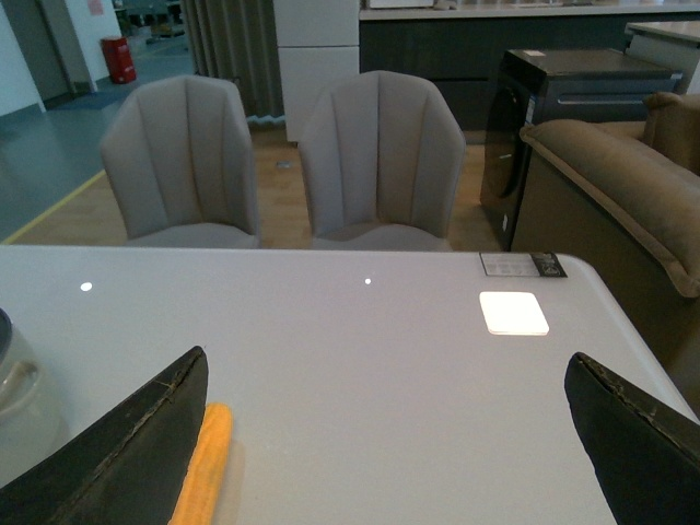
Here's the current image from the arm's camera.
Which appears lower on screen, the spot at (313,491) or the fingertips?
the spot at (313,491)
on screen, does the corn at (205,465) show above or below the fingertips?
below
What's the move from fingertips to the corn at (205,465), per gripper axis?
14.2 centimetres left; 28.8 centimetres down; 17.8 centimetres forward
